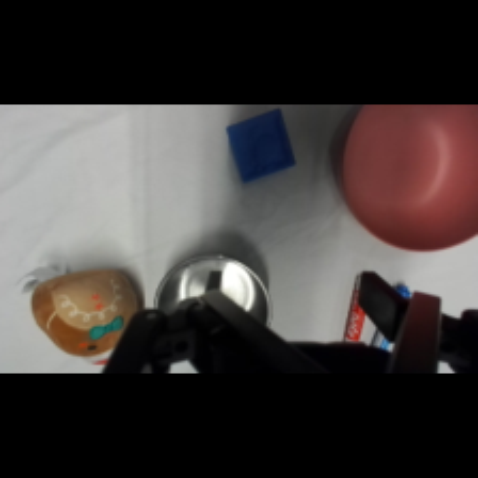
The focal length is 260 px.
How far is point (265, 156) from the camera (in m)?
0.258
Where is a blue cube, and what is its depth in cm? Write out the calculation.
Position in the image: (261, 144)
Endpoints: (234, 155), (286, 136)
Span in pixels = sqrt((286 - 234)^2 + (155 - 136)^2) = 55 px
True span ≈ 5.4 cm
Distance from the camera = focal length * true span / span in pixels = 260 * 5.4 / 55 = 25.5 cm
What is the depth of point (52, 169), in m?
0.310
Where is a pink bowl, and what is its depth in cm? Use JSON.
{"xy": [415, 176], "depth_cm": 30.2}
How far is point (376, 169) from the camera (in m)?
0.301
